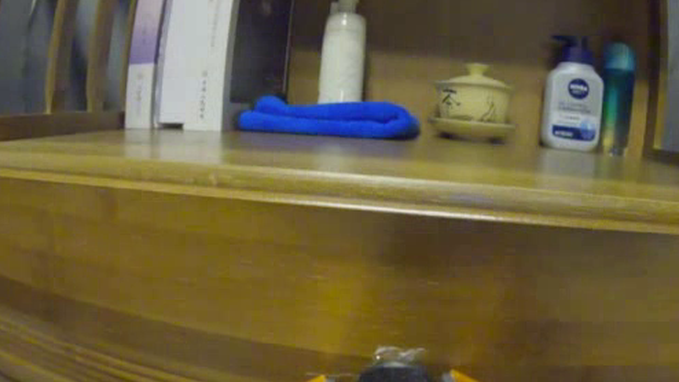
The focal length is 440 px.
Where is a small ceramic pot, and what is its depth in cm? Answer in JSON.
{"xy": [472, 95], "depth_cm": 39.1}
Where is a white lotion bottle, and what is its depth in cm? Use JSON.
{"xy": [344, 33], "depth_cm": 41.7}
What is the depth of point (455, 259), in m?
0.129
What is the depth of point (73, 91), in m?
0.266
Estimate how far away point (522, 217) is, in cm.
12.7
